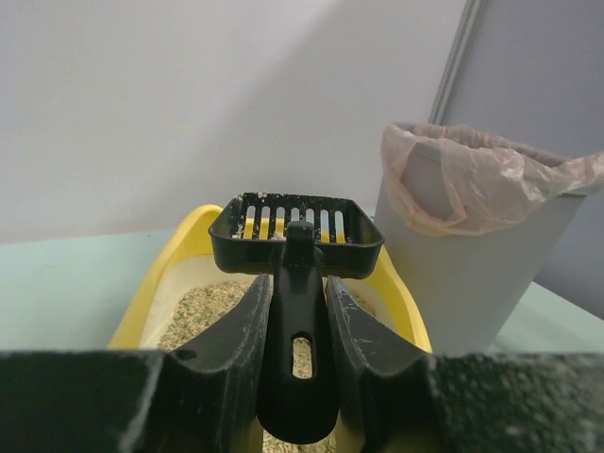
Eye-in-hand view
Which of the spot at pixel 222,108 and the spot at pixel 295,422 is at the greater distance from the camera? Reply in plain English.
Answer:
the spot at pixel 222,108
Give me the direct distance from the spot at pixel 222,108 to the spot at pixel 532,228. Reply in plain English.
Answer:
roughly 50.9 centimeters
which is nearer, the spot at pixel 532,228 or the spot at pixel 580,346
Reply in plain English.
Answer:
The spot at pixel 532,228 sits closer.
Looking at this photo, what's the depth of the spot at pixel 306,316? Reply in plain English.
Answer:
That's 12.3 centimeters.
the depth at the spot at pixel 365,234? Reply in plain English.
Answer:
It's roughly 24.9 centimeters from the lens.
